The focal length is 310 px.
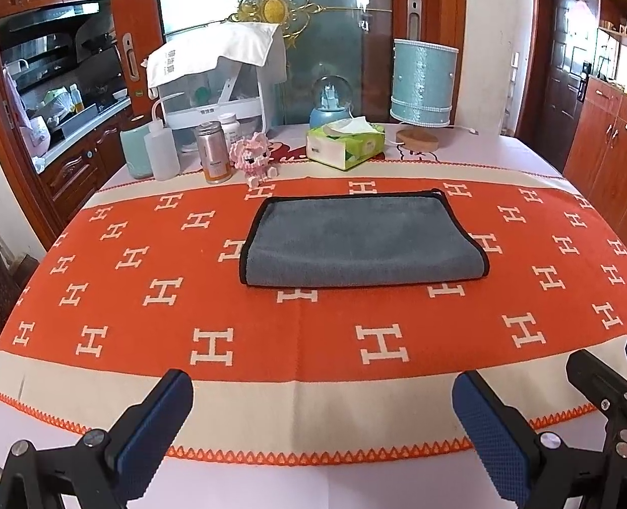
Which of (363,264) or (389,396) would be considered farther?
(363,264)

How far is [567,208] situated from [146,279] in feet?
2.52

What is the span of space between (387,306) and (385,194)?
218mm

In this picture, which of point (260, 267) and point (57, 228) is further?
point (57, 228)

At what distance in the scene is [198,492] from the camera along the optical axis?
0.622ft

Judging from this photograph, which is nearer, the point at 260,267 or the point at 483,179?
the point at 260,267

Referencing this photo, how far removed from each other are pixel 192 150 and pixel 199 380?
61.7 cm

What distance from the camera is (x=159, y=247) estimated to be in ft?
1.41

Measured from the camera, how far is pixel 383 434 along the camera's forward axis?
0.742 feet

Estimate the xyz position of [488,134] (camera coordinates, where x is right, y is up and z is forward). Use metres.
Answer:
(0.509, 0.368, 0.763)

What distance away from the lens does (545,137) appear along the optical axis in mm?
2387

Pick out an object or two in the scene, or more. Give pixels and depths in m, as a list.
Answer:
- snow globe (331, 99): 0.646 m
- grey towel (363, 243): 0.389 m
- teal lamp (422, 85): 0.532 m
- green tissue box (346, 145): 0.525 m
- pink toy (253, 155): 0.510 m
- white appliance (215, 79): 0.652 m

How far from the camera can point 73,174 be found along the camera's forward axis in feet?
4.04

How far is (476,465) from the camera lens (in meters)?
0.19

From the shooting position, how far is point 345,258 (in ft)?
1.20

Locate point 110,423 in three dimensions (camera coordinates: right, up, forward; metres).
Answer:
(-0.210, -0.166, 0.231)

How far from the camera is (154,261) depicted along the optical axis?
40.8 centimetres

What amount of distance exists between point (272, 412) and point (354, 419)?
7.3cm
